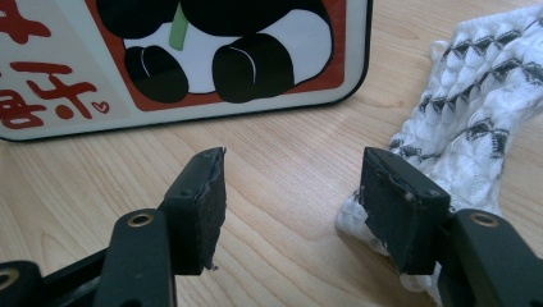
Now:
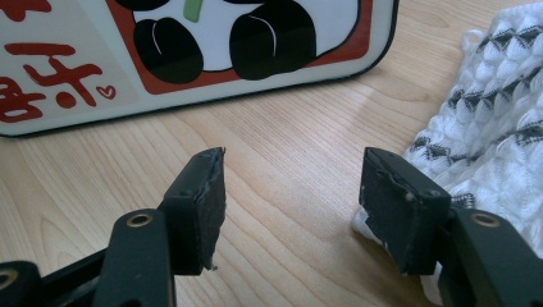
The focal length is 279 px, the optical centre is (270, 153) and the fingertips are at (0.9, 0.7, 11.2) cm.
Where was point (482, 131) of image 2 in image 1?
[447, 131]
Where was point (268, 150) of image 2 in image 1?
[256, 158]
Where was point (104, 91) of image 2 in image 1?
[98, 106]
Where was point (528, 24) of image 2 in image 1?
[481, 35]
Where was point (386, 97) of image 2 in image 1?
[364, 105]
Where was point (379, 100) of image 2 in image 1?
[359, 108]
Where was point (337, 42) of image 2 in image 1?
[314, 73]
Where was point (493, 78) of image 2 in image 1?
[455, 83]
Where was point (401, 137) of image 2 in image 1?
[378, 141]
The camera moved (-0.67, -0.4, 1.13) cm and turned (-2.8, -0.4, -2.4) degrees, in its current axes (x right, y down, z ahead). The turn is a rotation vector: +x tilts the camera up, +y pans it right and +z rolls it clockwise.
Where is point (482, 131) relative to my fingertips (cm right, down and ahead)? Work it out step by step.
Same point in image 1: (447, 131)
Lens distortion: small
With the camera's turn undone = (447, 131) rotated by (2.8, 0.4, 2.4) degrees = (452, 125)
Disparity in x = 452 - 482 = -30 px
Pixels from centre = 452 - 270 = 182 px
Depth = (focal length * move right - pixels from centre * move ahead) / disparity = (279 * (-0.67) - 182 * 1.13) / (-30) = (-186.93 - 205.66) / (-30) = -392.59 / (-30) = 13.1 cm
Right of the camera = (x - centre x) * depth / focal length = (482 - 270) * 13.1 / 279 = 10.0 cm
Down from the camera = (y - centre y) * depth / focal length = (131 - 153) * 13.1 / 279 = -1.0 cm
Offset = (right, down, depth) - fingertips = (10.0, -1.0, 13.1) - (0.9, 0.7, 11.2) = (9.1, -1.7, 1.9) cm
Would closing now pinch that exact spot? no
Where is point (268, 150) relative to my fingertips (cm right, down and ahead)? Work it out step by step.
Same point in image 1: (256, 158)
Lens distortion: small
With the camera's turn undone = (256, 158) rotated by (2.8, 0.4, 2.4) degrees = (258, 144)
Disparity in x = 258 - 268 = -10 px
Pixels from centre = 258 - 270 = -12 px
Depth = (focal length * move right - pixels from centre * move ahead) / disparity = (279 * (-0.67) - (-12) * 1.13) / (-10) = (-186.93 - (-13.56)) / (-10) = -173.37 / (-10) = 17.3 cm
Right of the camera = (x - centre x) * depth / focal length = (268 - 270) * 17.3 / 279 = -0.1 cm
Down from the camera = (y - centre y) * depth / focal length = (150 - 153) * 17.3 / 279 = -0.2 cm
Offset = (right, down, depth) - fingertips = (-0.1, -0.2, 17.3) - (0.9, 0.7, 11.2) = (-1.0, -0.9, 6.1) cm
Would closing now pinch that exact spot? no
